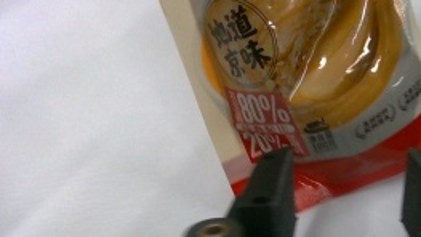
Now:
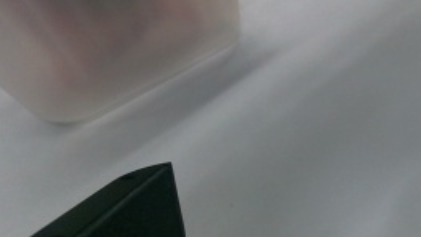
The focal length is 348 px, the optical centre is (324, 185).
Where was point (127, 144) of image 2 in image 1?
out of view
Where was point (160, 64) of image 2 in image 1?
out of view
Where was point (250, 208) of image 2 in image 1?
out of view
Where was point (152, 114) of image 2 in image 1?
out of view
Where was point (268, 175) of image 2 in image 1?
out of view
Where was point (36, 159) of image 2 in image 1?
out of view
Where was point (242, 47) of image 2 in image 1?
out of view
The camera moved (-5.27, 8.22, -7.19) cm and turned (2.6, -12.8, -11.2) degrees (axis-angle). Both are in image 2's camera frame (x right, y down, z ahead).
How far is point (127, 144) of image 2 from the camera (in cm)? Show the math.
Match in image 1: out of view, so can't triangulate
Depth ≈ 18.1 cm
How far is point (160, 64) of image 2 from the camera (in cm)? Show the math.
Match in image 1: out of view, so can't triangulate
Depth ≈ 19.7 cm
